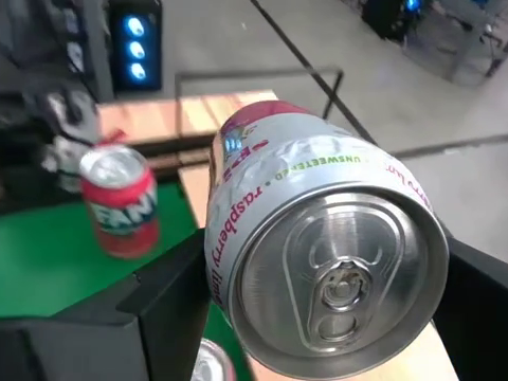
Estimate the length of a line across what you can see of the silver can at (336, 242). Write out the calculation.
Physical size ≈ 5.8 cm
Endpoints: (206, 233), (447, 251)
Apparent size = sqrt((447 - 206)^2 + (251 - 233)^2) = 242 px
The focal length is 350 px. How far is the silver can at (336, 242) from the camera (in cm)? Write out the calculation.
Distance from the camera = focal length * physical size / apparent size = 350 * 5.8 / 242 = 8.4 cm
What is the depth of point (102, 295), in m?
0.064
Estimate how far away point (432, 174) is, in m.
1.941
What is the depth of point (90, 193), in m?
0.307
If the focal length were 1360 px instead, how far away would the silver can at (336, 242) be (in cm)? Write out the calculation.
Distance from the camera = focal length * physical size / apparent size = 1360 * 5.8 / 242 = 32.6 cm
